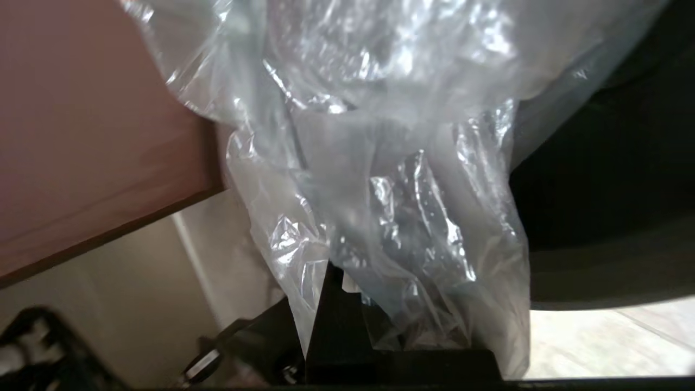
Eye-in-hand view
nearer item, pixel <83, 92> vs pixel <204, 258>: Pixel <83, 92>.
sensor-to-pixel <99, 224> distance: 644 millimetres.
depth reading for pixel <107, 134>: 591 millimetres.
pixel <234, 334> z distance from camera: 549 millimetres.
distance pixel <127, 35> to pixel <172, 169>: 258 millimetres.
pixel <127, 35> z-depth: 548 millimetres.
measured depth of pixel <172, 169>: 713 millimetres.
